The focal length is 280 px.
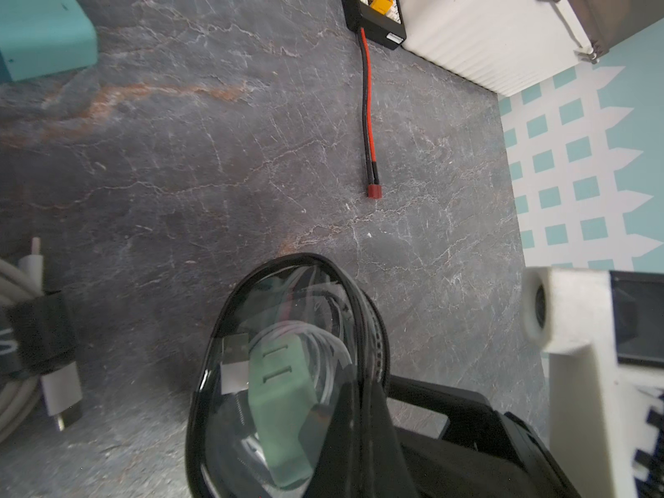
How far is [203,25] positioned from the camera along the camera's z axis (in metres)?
0.17

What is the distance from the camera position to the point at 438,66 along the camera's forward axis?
1.130 feet

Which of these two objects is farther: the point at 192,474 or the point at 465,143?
the point at 465,143

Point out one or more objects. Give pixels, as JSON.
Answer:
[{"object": "black-rimmed pouch", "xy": [301, 260]}]

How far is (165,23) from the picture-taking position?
163 millimetres

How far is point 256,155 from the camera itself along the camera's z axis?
0.18 metres

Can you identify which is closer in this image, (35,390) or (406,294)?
(35,390)

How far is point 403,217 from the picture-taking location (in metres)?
0.26

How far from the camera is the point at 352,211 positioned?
22.6 cm

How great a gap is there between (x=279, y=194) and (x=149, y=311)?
0.310 ft

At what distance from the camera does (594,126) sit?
0.39 metres

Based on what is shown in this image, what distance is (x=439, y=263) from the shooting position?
0.29m

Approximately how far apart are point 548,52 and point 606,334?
16.32 inches

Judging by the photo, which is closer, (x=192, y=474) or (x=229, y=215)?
(x=192, y=474)

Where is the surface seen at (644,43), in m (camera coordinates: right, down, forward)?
(0.439, -0.270, 0.343)

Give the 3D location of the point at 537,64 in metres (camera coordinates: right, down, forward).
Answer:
(0.291, -0.244, 0.362)

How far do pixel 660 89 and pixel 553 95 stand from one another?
0.420ft

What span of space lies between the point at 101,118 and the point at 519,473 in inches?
8.86
